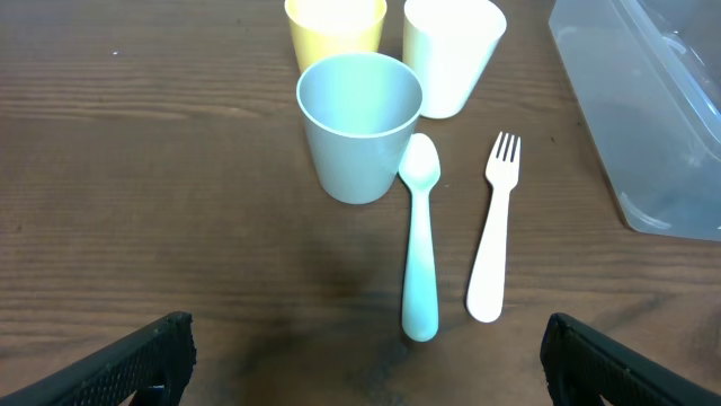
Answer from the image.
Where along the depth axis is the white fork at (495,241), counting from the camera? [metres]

0.255 metres

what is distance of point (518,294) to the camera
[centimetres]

24.0 centimetres

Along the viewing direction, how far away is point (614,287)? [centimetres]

24.6 centimetres

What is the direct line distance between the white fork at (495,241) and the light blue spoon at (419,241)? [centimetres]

5.3 centimetres

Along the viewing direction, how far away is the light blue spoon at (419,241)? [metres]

0.252 metres

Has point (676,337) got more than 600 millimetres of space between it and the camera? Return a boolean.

false

